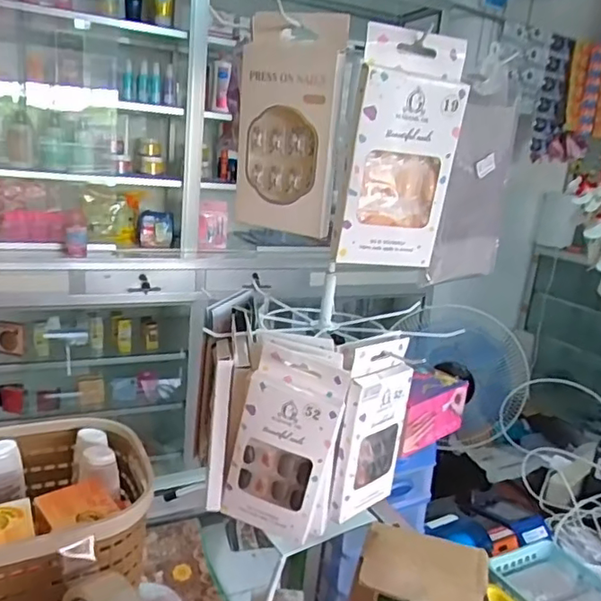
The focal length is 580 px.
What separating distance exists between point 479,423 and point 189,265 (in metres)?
1.356

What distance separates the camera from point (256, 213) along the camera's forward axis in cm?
41.0

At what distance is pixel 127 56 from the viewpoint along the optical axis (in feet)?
5.642

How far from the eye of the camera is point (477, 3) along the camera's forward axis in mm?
2223

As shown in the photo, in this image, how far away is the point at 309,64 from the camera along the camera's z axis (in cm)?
36.5

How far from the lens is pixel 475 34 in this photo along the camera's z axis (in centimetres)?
223.2

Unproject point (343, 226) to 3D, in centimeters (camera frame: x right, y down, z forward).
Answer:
(2.7, -4.7, 36.9)

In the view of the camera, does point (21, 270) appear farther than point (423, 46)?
Yes

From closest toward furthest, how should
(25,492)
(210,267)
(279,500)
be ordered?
(279,500) → (25,492) → (210,267)

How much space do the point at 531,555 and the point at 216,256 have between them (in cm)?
142.7

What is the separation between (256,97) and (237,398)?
0.715 feet

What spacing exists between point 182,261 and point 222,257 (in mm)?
140

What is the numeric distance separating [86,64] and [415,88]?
1.610 meters

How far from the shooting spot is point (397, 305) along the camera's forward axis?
96.30 inches

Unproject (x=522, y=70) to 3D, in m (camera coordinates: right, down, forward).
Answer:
(0.911, -0.944, 2.371)

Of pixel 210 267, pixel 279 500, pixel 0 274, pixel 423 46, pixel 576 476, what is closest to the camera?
pixel 423 46

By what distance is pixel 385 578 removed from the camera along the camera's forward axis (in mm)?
454

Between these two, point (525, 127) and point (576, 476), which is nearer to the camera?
point (576, 476)

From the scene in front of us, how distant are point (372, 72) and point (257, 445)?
26.7 centimetres

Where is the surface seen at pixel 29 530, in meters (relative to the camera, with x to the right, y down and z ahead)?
(-0.198, 0.168, 0.422)

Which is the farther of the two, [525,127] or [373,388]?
[525,127]

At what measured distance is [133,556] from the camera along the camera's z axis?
1.479 ft

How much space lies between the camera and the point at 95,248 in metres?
1.813
